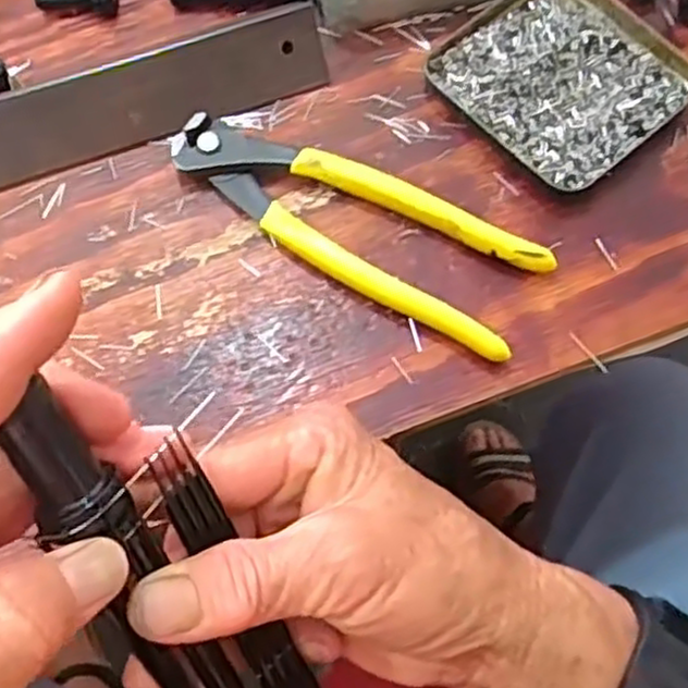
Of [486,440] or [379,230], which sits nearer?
[379,230]

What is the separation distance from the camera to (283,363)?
33.1 centimetres

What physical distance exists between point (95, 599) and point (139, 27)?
28.7cm

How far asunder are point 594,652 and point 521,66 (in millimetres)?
249

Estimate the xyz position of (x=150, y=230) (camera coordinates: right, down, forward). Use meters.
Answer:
(-0.084, -0.049, 0.347)

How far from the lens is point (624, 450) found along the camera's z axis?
1.781ft

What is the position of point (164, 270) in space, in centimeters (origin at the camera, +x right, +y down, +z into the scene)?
(-7.6, -3.1, 34.1)

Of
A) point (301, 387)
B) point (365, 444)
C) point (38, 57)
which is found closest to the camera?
point (365, 444)

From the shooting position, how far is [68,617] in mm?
195

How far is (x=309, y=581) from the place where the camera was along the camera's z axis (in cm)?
22.4

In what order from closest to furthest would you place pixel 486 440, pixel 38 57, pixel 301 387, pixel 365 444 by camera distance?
pixel 365 444 → pixel 301 387 → pixel 38 57 → pixel 486 440

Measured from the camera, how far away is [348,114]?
0.368 metres

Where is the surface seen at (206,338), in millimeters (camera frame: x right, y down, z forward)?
(-57, -3, 333)

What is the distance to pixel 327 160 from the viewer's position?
1.117 feet

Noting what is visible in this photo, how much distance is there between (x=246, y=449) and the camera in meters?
0.248

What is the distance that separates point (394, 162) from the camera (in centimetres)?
35.9

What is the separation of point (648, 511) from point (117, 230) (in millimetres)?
380

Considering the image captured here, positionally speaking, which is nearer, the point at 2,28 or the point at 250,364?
the point at 250,364

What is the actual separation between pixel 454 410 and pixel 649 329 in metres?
0.089

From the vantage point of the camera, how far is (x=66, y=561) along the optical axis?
0.203 m

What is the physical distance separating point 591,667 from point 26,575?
16.7 centimetres

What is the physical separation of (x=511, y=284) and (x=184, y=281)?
0.452 feet

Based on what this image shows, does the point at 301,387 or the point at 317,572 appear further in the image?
the point at 301,387
